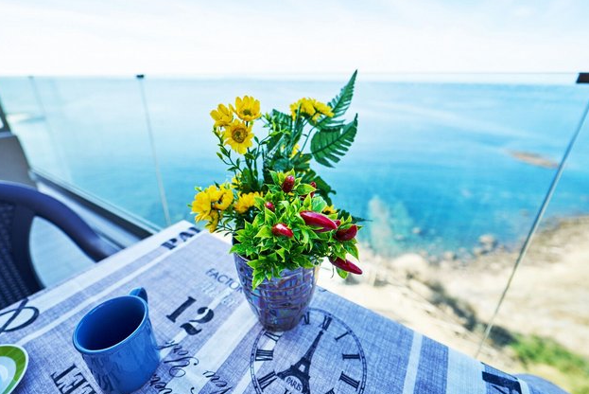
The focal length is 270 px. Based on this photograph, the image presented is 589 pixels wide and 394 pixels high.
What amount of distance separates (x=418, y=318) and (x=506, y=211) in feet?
26.4

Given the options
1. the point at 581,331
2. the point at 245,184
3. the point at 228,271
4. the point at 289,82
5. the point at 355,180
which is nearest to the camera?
the point at 245,184

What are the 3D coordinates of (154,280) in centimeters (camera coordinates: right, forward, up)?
(-35, 66, -21)

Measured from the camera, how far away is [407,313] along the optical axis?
7.06 metres

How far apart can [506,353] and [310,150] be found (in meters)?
14.0

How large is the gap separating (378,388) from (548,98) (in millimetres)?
1508

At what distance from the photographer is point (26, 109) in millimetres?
2272

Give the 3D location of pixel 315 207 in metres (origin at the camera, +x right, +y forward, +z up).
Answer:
(0.03, 0.40, -0.02)

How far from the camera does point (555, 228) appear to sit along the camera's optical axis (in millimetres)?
12261

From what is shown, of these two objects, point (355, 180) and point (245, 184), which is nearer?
point (245, 184)

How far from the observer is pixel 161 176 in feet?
5.24

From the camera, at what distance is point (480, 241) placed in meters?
12.6

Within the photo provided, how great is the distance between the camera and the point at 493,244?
40.8 ft

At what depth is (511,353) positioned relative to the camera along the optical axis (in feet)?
34.2

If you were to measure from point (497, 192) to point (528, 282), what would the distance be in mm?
4617

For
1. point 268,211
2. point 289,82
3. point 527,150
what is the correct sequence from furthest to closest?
1. point 527,150
2. point 289,82
3. point 268,211

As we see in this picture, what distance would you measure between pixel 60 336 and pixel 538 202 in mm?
1460

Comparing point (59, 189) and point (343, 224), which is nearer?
point (343, 224)

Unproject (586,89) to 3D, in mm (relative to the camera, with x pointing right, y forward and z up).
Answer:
(806, 764, 298)

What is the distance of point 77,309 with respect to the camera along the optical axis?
57cm

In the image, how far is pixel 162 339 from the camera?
51cm

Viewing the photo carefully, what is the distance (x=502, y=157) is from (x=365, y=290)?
9.28 m

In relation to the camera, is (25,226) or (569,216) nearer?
(25,226)
